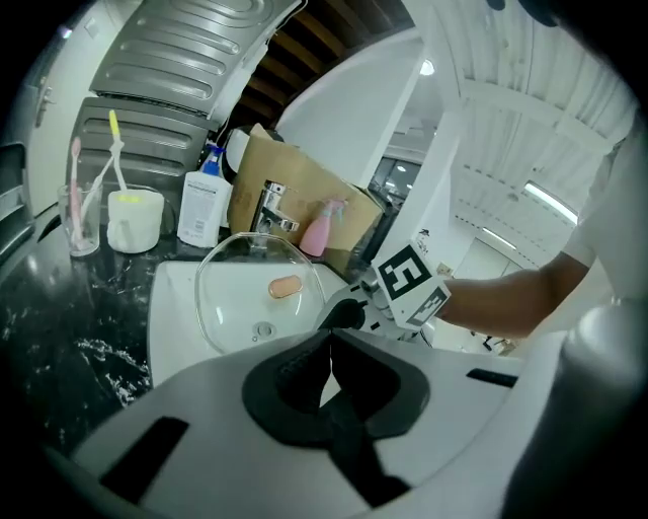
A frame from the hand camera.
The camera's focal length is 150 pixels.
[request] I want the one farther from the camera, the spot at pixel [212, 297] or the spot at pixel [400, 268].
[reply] spot at pixel [212, 297]
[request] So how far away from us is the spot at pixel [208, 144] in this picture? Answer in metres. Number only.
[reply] 0.404
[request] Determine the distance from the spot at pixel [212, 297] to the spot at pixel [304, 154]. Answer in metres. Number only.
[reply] 0.426
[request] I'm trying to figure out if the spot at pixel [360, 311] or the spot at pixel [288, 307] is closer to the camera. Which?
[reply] spot at pixel [360, 311]
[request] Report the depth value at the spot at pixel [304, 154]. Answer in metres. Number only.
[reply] 0.374
